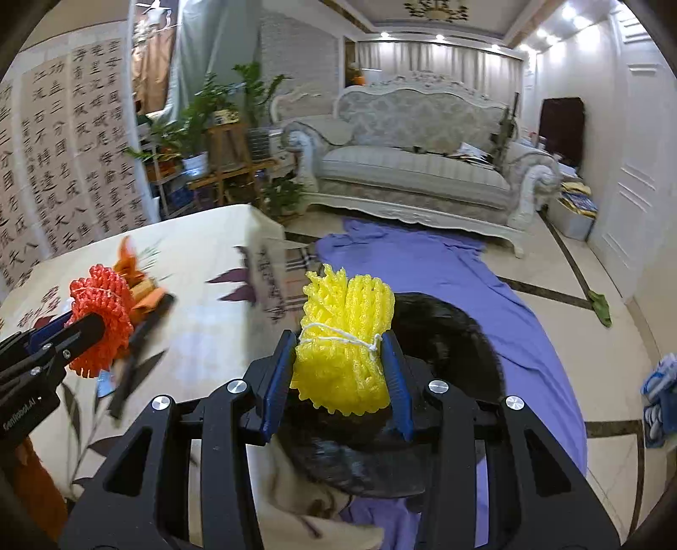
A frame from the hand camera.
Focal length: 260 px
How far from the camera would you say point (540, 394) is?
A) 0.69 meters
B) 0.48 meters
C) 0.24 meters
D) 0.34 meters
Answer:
A)
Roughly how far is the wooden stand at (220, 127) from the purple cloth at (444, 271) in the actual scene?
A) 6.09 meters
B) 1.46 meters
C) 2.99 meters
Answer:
B)
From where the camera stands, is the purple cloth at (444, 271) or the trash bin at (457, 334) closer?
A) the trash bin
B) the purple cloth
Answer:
A)
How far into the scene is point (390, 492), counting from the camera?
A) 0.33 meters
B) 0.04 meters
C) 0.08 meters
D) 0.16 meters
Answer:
D)
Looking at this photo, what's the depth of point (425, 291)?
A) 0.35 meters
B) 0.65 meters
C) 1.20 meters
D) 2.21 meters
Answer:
C)
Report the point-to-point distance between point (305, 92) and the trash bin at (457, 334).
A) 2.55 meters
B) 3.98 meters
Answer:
B)
